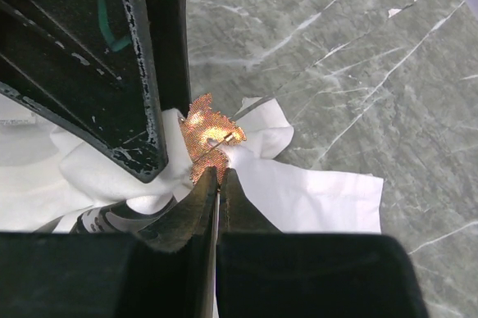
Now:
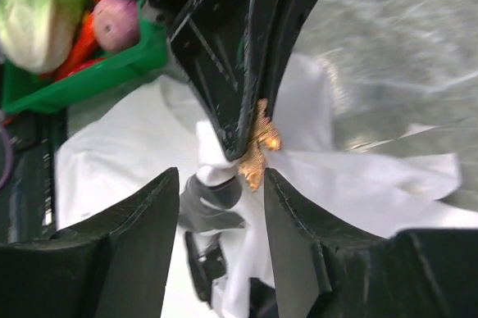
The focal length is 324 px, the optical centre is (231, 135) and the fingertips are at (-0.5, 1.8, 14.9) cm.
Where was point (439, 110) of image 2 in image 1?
[261, 81]
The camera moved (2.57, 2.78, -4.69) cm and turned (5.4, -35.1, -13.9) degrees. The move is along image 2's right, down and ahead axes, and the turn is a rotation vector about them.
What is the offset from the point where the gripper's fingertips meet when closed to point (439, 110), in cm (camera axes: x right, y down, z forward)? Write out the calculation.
Same point in image 1: (261, 81)
Lens distortion: small
Without the rotation = (261, 81) rotated by (-5.4, 35.1, 13.9) degrees = (516, 142)
Shift in x = 516 − 439 = 77 px
Pixels from centre = 516 − 231 = 285 px
Depth = (focal length × move right − pixels from centre × move ahead) / shift = (324 × 2.57 − 285 × (-4.69)) / 77 = (832.68 − (-1336.65)) / 77 = 2169.33 / 77 = 28.2 cm
Right of the camera ≈ 18.3 cm
Down from the camera ≈ -2.2 cm
Offset = (right, down, depth) − fingertips = (18.3, -2.2, 28.2) − (-0.5, 1.8, 14.9) = (18.8, -4.0, 13.3) cm
If I closed now, would that point be between the fingertips? no
